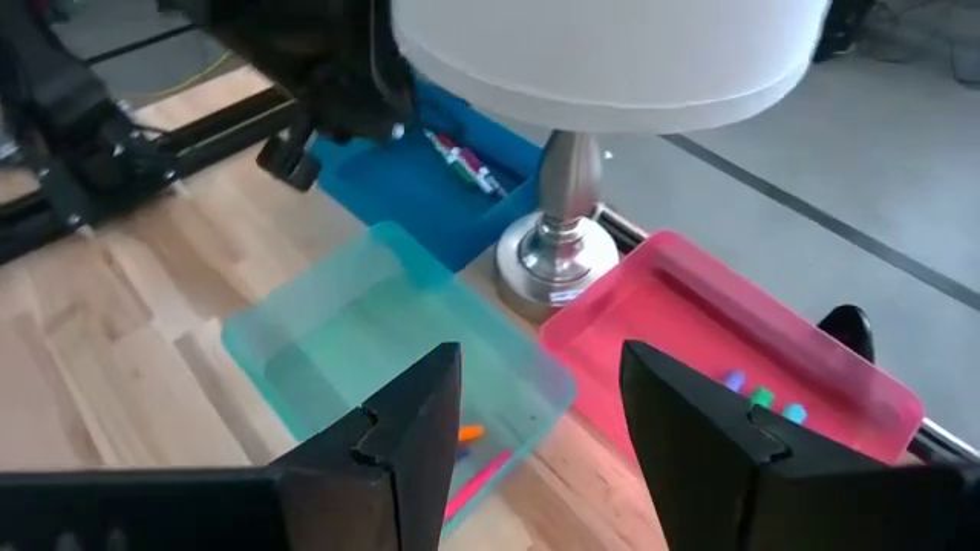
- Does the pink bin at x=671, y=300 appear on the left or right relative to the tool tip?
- To center on the pink bin, the arm must translate right.
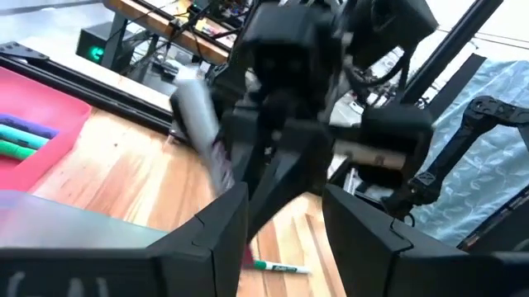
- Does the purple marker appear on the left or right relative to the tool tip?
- To center on the purple marker, the arm must translate left.
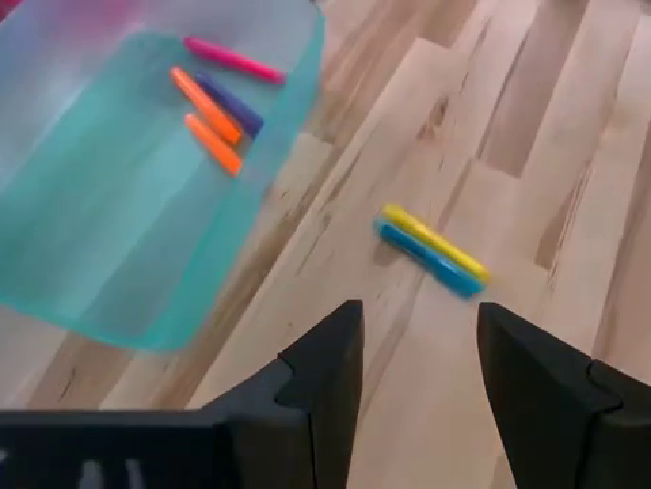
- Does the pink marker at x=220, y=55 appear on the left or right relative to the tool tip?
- To center on the pink marker at x=220, y=55, the arm must translate left.
